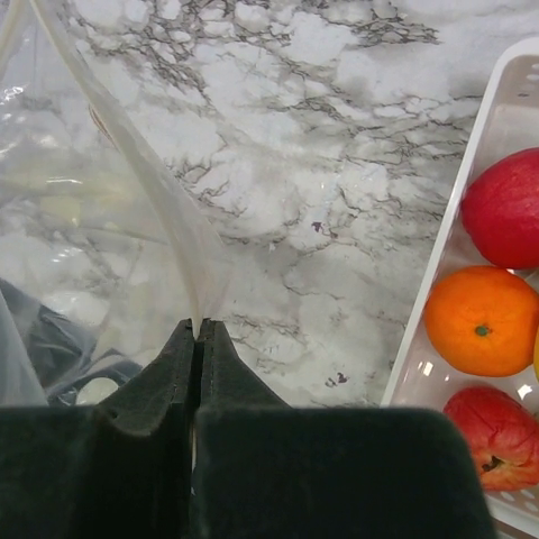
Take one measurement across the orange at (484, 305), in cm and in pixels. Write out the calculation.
Actual span ≈ 7.1 cm
Edges: (470, 372), (493, 267)
Span in pixels = √((493 − 470)² + (372 − 267)²) = 107 px
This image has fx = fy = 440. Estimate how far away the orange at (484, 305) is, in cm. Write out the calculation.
Distance from the camera = focal length × actual span ÷ span in pixels = 440 × 7.1 ÷ 107 = 29.2 cm
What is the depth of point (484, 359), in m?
0.279
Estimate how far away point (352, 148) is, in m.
0.373
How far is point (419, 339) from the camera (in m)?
0.353
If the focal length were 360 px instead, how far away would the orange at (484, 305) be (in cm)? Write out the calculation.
Distance from the camera = focal length × actual span ÷ span in pixels = 360 × 7.1 ÷ 107 = 23.9 cm
